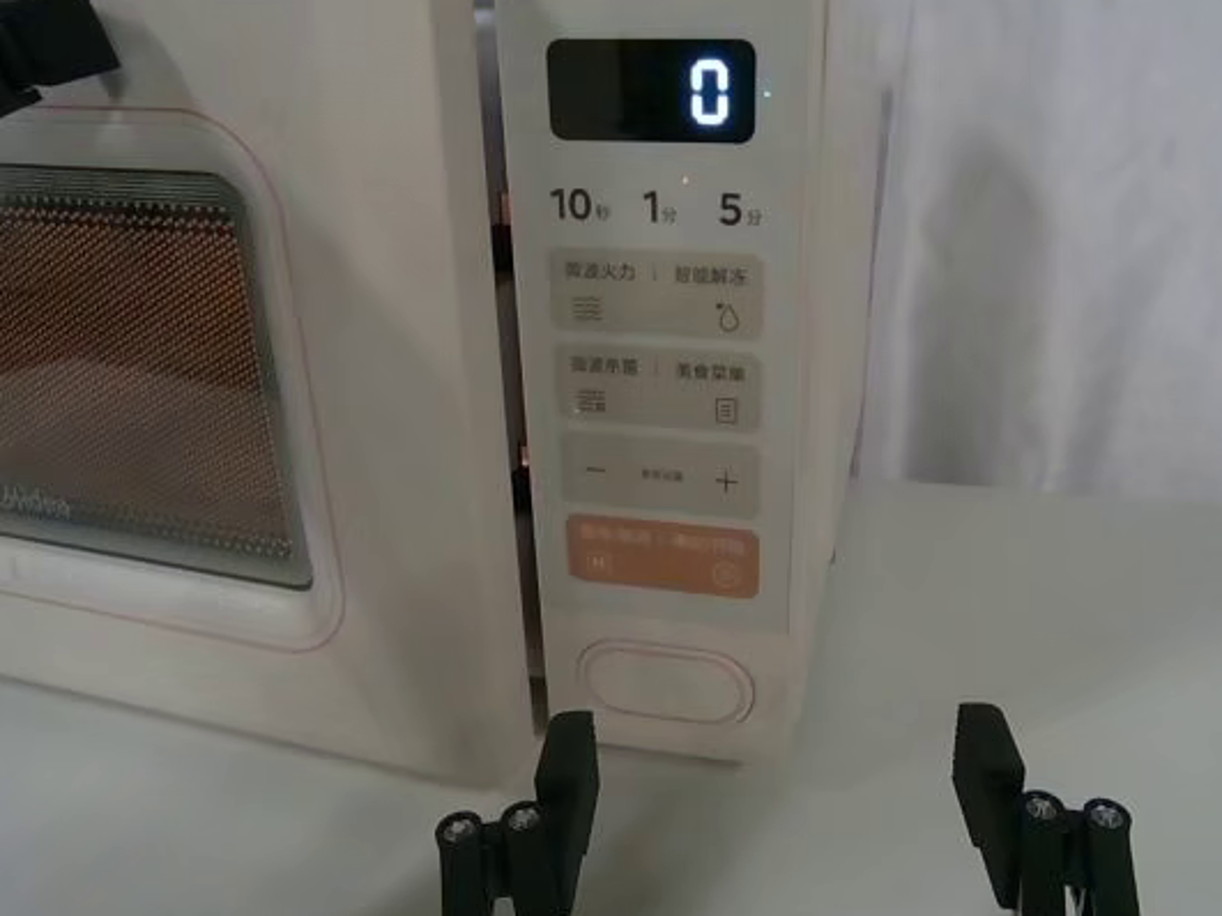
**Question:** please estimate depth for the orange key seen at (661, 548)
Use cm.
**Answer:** about 27.1 centimeters

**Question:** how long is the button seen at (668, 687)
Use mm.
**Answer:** about 57 millimeters

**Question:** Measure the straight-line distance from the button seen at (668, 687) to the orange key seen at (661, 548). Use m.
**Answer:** about 0.051 meters

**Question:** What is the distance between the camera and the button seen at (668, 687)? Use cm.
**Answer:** about 29.0 centimeters

